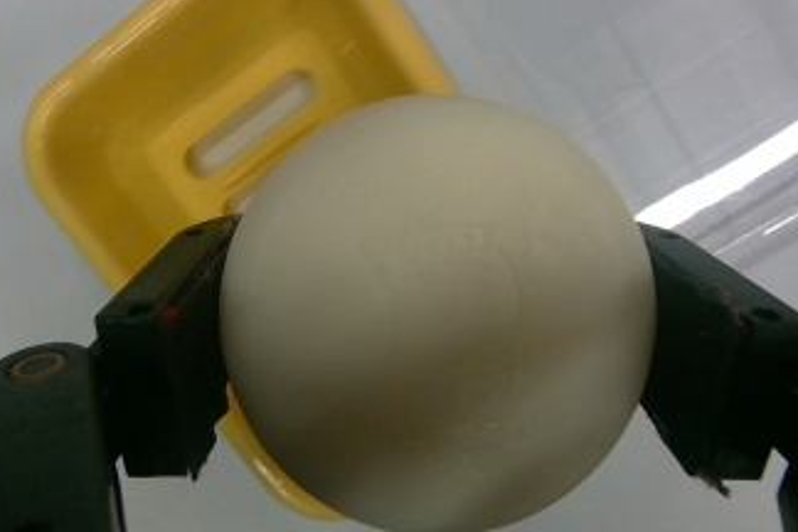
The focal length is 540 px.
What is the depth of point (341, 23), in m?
0.128
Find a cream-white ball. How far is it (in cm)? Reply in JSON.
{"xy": [437, 279], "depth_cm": 6.2}
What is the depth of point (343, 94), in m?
0.139
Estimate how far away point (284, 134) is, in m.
0.143
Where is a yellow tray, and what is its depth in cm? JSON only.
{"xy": [274, 40], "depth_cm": 13.6}
